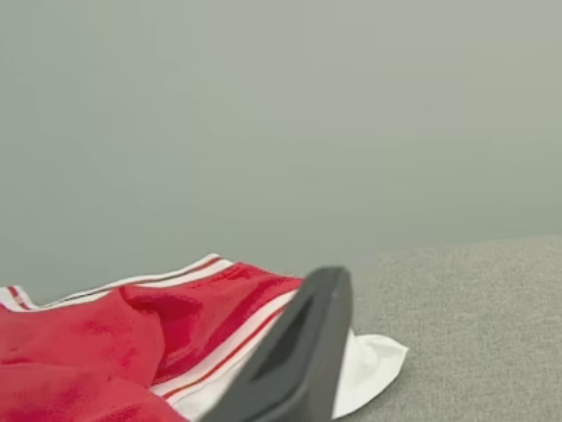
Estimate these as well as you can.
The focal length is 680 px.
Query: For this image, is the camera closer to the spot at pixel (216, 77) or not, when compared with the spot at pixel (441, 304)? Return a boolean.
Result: false
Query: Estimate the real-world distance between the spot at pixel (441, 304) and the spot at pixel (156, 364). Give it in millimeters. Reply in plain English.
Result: The direct distance between the spot at pixel (441, 304) and the spot at pixel (156, 364) works out to 147 millimeters.
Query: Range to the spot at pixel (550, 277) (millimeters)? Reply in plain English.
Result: The range from the camera to the spot at pixel (550, 277) is 367 millimeters.
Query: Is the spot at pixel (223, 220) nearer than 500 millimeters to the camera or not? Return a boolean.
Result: false
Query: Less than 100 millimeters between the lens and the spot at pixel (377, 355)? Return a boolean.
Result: false
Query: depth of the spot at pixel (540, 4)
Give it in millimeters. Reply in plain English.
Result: The spot at pixel (540, 4) has a depth from the camera of 601 millimeters.
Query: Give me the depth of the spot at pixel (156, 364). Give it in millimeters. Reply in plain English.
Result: The z-distance from the camera to the spot at pixel (156, 364) is 318 millimeters.
